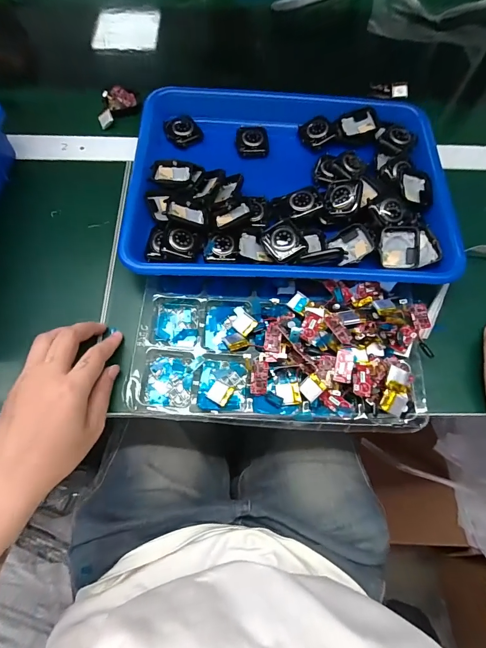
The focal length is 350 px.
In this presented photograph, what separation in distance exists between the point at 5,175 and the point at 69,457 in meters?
0.331

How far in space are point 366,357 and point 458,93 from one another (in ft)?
6.201

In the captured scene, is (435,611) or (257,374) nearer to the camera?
(257,374)

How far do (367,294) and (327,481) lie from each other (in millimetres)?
233

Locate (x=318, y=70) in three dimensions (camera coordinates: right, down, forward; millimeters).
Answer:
(390, -1309, 1809)

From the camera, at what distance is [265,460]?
45.2 cm

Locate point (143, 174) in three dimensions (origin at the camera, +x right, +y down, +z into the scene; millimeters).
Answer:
(-103, -154, 361)

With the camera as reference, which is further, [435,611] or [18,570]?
[435,611]

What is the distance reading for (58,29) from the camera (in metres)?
1.269

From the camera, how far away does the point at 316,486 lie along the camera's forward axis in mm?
420

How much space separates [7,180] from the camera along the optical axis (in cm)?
40.4

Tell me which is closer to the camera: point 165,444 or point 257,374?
point 257,374

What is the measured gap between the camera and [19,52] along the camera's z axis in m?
1.238

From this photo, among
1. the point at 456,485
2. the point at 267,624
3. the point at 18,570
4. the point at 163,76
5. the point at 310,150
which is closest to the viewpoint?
the point at 267,624

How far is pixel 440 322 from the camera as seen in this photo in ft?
1.195

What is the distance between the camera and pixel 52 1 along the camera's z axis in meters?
1.191

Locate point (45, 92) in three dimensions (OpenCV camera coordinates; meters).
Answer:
(-0.786, -0.918, 1.392)

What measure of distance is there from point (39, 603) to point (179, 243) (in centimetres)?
62.1

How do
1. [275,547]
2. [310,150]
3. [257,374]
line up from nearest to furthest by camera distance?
[257,374] < [275,547] < [310,150]

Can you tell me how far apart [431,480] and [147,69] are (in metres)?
1.885

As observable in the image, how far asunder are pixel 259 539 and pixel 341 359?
216mm

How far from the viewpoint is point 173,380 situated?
1.053 feet

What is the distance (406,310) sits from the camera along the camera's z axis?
342 millimetres
